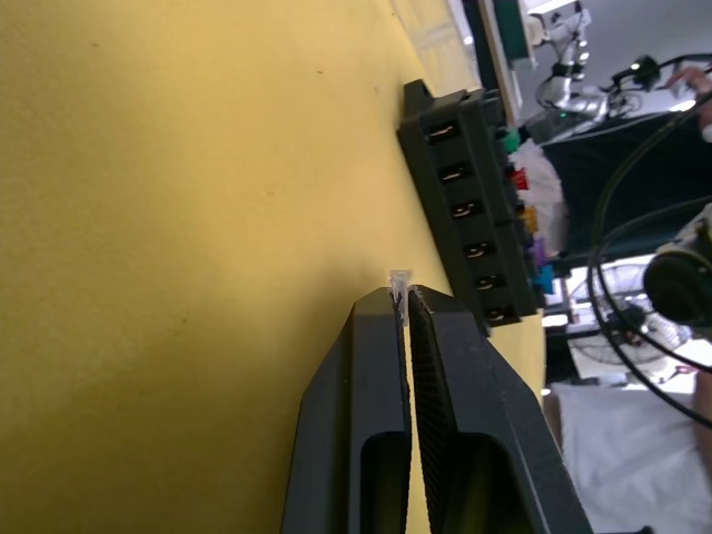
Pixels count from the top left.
Question: Find which of the spot at pixel (347, 346) and the spot at pixel (348, 220) lies farther from the camera.
Answer: The spot at pixel (348, 220)

Question: How far back from the lens is the spot at pixel (105, 184)?
Answer: 6.2 centimeters

Question: Report the depth value at the spot at pixel (254, 339).
Answer: 7.7 centimeters

Question: Depth reading at the spot at pixel (109, 187)?
Answer: 6.2 centimeters

Question: In this photo, does the spot at pixel (278, 413) lie less than 3 centimeters from the point the shot was taken from? Write 1 for yes and 0 for no.
Answer: 0

Question: Estimate the camera's range to the spot at pixel (180, 429).
Answer: 6.3 centimeters

Question: How far is the spot at pixel (348, 220) away from the spot at pixel (278, 413)?
Answer: 5.5 centimeters

